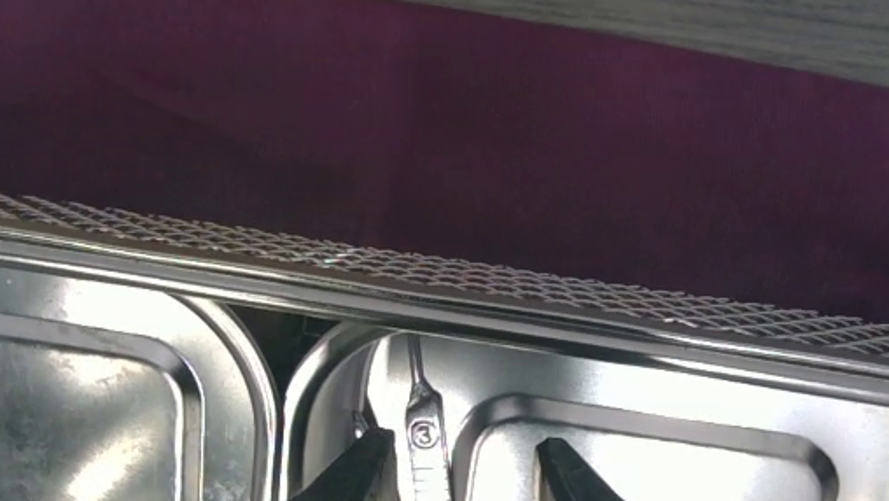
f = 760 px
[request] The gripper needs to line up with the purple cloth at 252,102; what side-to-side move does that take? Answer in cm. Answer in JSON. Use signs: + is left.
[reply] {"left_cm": 4.8}
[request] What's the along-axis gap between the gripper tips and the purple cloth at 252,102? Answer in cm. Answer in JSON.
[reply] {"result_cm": 7.4}
